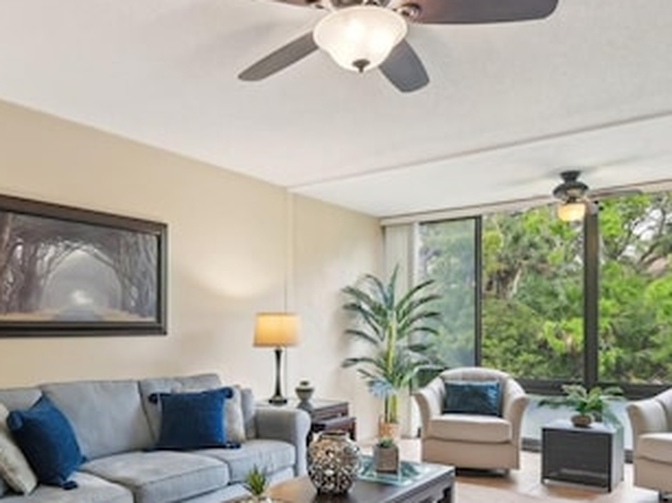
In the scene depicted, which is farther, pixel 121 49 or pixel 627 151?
pixel 627 151

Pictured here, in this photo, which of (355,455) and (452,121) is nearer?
(355,455)

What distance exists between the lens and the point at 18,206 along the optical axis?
3.44 m

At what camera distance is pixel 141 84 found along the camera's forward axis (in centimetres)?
329

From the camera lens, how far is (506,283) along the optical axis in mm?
6144

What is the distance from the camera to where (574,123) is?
393 centimetres

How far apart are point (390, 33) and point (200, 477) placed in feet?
7.82

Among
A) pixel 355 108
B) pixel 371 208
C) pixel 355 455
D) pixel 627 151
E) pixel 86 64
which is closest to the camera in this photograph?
pixel 355 455

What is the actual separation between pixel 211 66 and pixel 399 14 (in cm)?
125

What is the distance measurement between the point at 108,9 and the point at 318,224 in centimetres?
354

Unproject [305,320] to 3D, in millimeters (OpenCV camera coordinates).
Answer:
(-303, 686, 5641)

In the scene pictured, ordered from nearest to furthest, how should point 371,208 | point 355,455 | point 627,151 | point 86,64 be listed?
1. point 355,455
2. point 86,64
3. point 627,151
4. point 371,208

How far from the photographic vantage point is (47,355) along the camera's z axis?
3519mm

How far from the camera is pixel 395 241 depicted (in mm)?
6830

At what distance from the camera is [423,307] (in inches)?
261

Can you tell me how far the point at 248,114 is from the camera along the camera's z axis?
3.75 metres

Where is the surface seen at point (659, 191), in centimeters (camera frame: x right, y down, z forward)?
(278, -48, 530)

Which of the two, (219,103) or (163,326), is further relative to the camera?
(163,326)

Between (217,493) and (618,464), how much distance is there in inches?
122

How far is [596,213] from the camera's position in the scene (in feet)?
18.6

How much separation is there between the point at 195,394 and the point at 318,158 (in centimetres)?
205

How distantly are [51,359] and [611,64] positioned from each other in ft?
11.5

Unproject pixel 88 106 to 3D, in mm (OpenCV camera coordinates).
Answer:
(-1450, -824, 3572)
